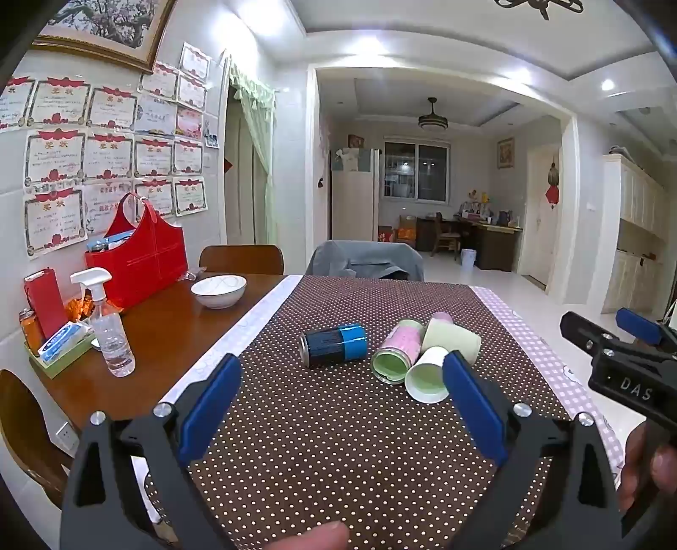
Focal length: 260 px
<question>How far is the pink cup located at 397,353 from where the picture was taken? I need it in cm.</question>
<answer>39.2 centimeters</answer>
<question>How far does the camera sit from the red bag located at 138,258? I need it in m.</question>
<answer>0.679 meters</answer>
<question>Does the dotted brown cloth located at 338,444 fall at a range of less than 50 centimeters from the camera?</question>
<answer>yep</answer>
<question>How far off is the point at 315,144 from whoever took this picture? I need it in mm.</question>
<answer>2486 millimeters</answer>
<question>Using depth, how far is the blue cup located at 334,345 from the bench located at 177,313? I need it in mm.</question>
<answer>494 millimeters</answer>
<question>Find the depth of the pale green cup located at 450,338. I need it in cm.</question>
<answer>43.6 centimeters</answer>
